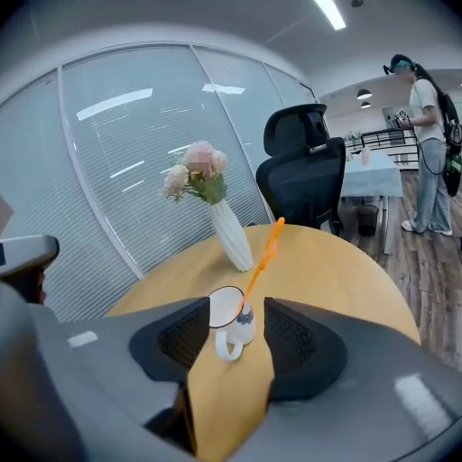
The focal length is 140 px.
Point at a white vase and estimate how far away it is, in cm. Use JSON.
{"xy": [231, 235], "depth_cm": 33.5}
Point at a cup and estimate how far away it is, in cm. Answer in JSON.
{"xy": [235, 328], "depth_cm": 18.2}
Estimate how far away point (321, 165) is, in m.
0.516
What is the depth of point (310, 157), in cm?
46.9
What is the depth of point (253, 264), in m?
0.397
